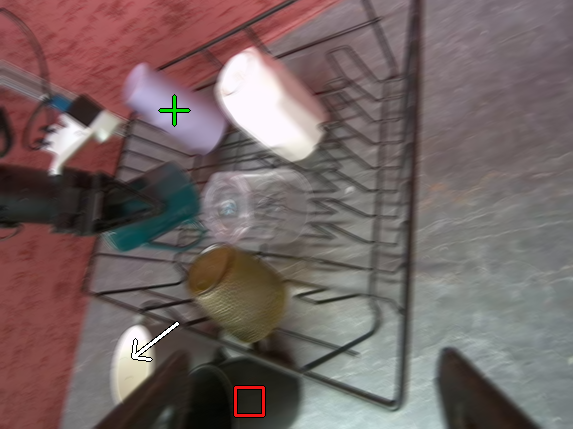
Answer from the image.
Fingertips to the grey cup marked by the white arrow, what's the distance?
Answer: 36.1cm.
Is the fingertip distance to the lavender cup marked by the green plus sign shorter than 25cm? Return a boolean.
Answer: False
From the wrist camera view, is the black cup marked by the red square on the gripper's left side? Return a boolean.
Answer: True
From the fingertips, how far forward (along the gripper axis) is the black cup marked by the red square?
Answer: 9.0cm.
